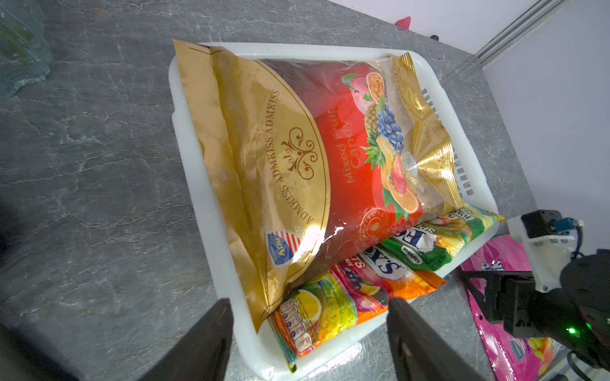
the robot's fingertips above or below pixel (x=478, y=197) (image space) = below
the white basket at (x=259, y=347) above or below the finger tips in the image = below
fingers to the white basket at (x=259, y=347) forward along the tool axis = 2.1 cm
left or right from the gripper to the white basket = left
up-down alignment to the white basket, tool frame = down: 6.8 cm
